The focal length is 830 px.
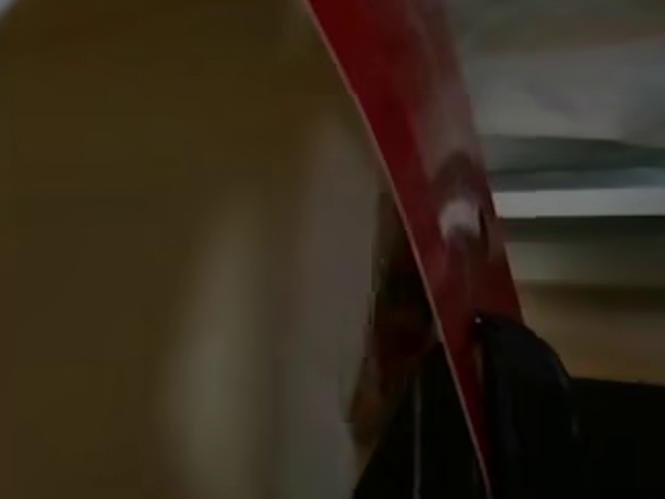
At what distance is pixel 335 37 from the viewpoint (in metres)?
0.084

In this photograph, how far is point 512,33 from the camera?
0.302 meters

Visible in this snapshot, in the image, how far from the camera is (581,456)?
0.069 metres

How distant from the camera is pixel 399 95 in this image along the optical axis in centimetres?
8.6

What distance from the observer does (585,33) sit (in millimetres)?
289

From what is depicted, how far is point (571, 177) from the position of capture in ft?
1.094

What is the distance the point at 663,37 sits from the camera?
0.281 metres

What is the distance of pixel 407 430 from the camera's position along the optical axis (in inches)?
2.99
